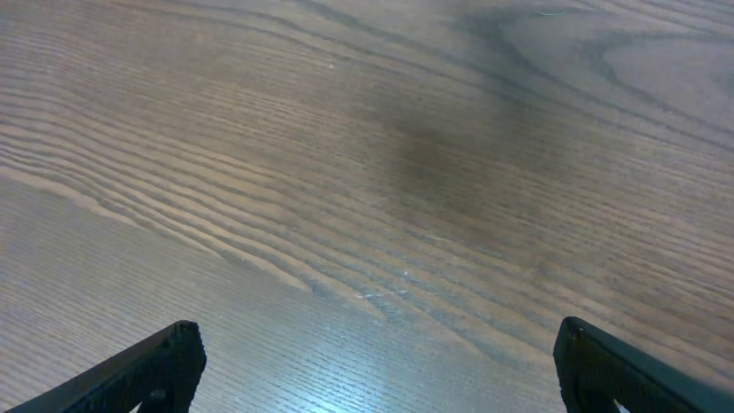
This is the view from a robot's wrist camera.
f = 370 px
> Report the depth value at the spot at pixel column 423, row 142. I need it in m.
0.297 m
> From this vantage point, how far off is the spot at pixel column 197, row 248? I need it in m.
0.300 m
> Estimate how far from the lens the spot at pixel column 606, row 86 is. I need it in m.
0.290 m
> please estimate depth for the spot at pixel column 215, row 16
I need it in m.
0.344 m
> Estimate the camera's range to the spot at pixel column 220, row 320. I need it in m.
0.286 m
